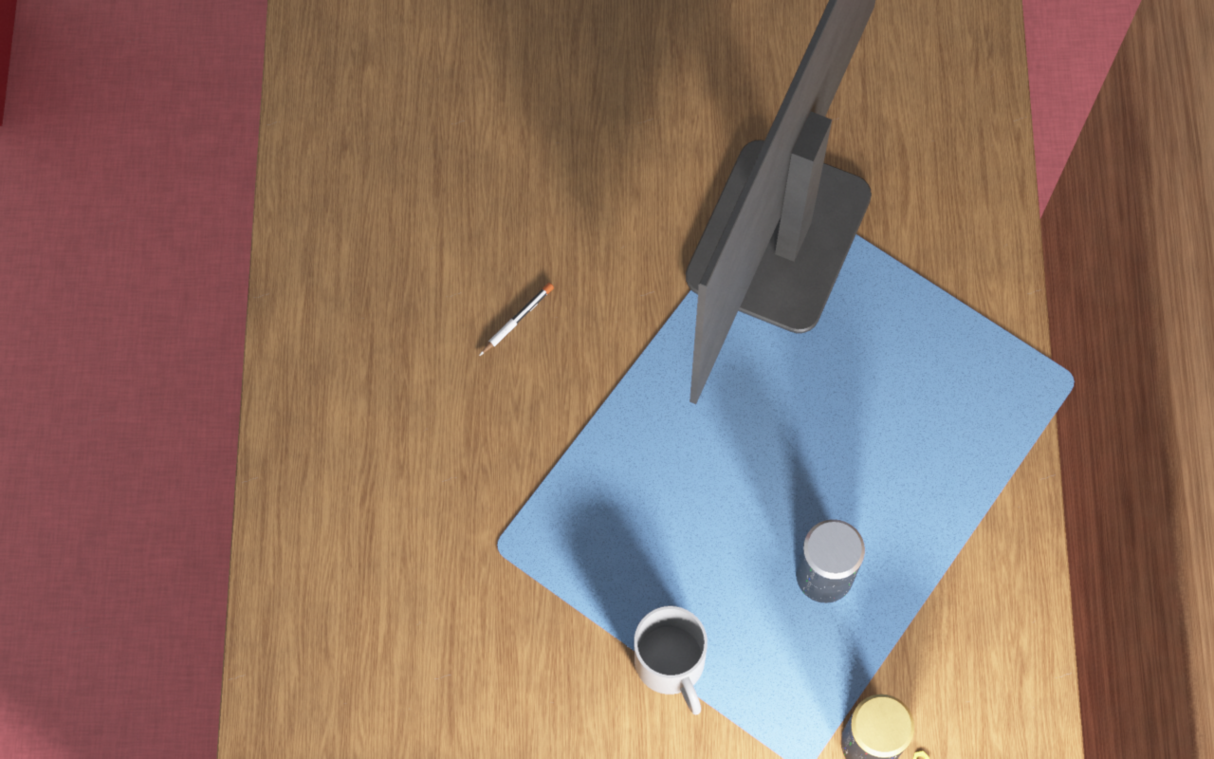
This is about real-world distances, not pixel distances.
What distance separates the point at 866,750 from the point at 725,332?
481 millimetres

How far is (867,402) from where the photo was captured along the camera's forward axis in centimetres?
231.5

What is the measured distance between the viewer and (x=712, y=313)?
2.011 meters

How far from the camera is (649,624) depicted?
2178 millimetres

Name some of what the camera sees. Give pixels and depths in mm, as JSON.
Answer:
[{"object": "monitor", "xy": [789, 193], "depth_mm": 2205}, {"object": "pen", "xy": [518, 317], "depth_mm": 2351}]

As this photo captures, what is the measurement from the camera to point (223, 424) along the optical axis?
3271mm

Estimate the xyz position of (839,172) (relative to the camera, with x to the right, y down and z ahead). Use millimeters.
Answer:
(284, -253, 2406)

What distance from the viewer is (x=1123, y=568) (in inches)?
107.17

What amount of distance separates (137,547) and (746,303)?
1.311 metres

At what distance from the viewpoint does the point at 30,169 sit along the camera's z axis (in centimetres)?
343.6

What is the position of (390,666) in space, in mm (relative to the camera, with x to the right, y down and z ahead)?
(-244, 323, 2218)

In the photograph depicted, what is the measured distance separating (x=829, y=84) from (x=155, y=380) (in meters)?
1.510

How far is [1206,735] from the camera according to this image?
7.642 ft

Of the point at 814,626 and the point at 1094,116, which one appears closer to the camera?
the point at 814,626

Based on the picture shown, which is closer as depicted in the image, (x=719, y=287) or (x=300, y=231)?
(x=719, y=287)

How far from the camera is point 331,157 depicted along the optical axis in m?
2.436

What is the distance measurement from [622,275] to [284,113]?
1.562 feet
